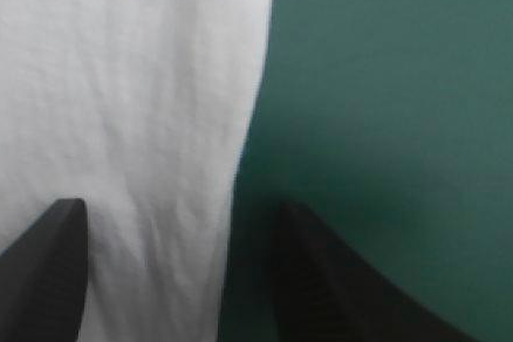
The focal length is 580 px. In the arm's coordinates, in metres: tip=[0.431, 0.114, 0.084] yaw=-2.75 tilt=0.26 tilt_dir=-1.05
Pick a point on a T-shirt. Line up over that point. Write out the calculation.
T-shirt: at (13, 13)
Spot straight below the gripper: (181, 242)
Gap right in the picture ~ -0.034 m
Gap up in the picture ~ 0.048 m
Picture right, in the arm's axes = (cos(yaw), sin(yaw)) = (cos(-2.75), sin(-2.75)) = (-0.924, -0.382)
Picture up, in the arm's axes = (-sin(yaw), cos(yaw)) = (0.382, -0.924)
Move = gap right * picture right + gap up * picture up = -0.034 * (-0.924, -0.382) + 0.048 * (0.382, -0.924) = (0.050, -0.031) m
New position = tip + move = (0.431, 0.114) + (0.050, -0.031) = (0.481, 0.083) m
Length of the move = sqrt(0.050**2 + (-0.031)**2) = 0.059 m
Already lined up (within 0.02 m)? 0.059 >= 0.02, so no
